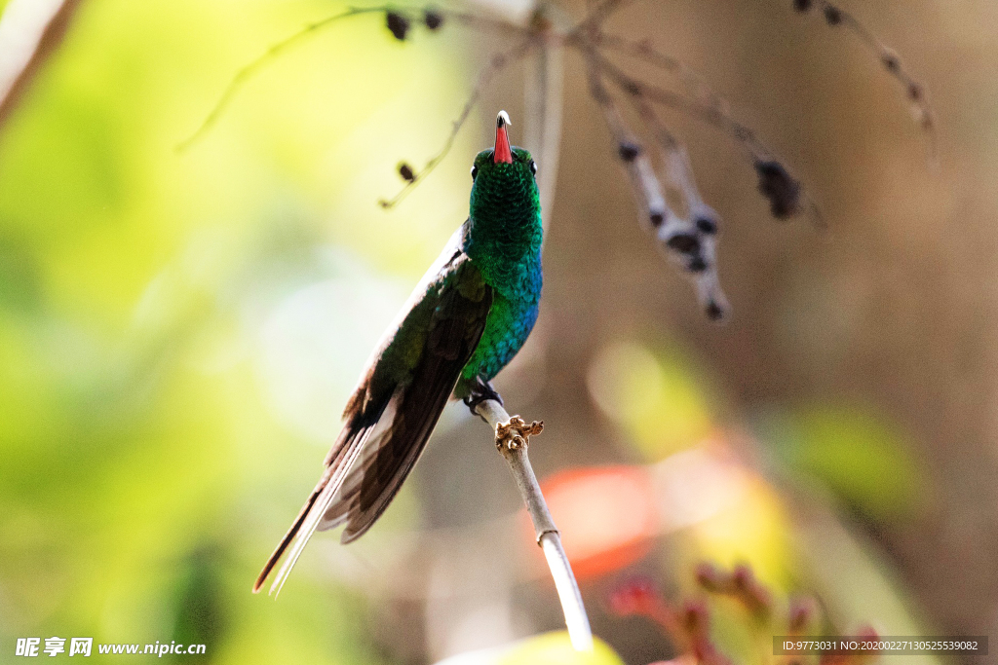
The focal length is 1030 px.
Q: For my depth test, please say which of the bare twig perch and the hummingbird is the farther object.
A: the hummingbird
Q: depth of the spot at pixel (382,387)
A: 18.0 cm
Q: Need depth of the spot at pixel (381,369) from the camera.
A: 18.2 cm
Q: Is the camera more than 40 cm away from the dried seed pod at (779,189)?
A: nope
